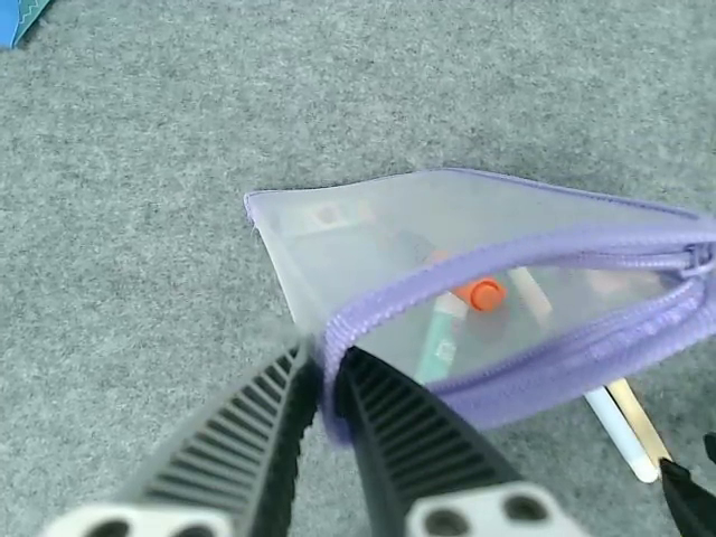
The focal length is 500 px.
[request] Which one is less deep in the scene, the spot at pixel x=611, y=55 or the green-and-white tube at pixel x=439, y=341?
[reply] green-and-white tube at pixel x=439, y=341
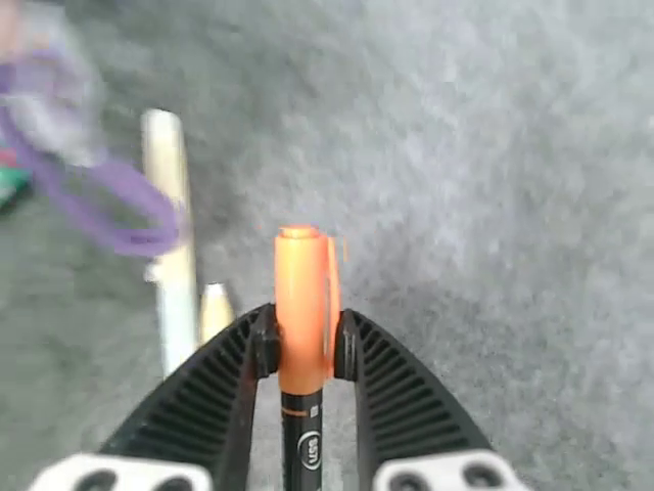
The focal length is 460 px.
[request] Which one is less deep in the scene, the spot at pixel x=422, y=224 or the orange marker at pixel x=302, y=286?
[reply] orange marker at pixel x=302, y=286
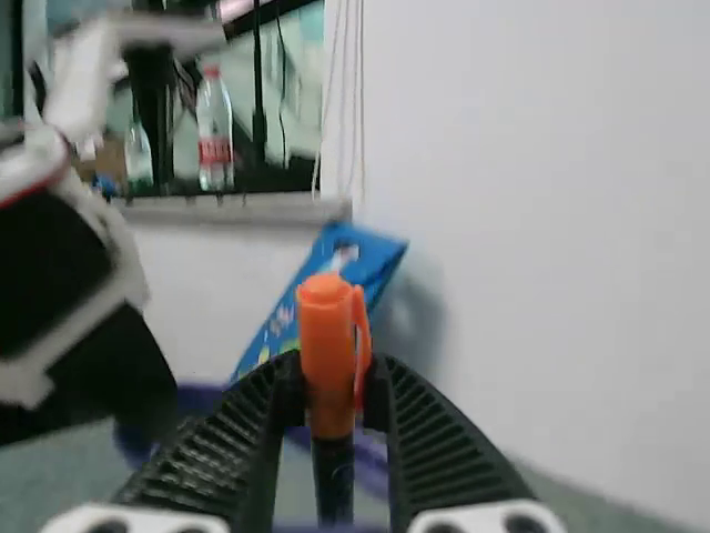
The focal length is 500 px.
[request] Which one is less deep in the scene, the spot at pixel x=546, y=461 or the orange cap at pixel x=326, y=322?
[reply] orange cap at pixel x=326, y=322
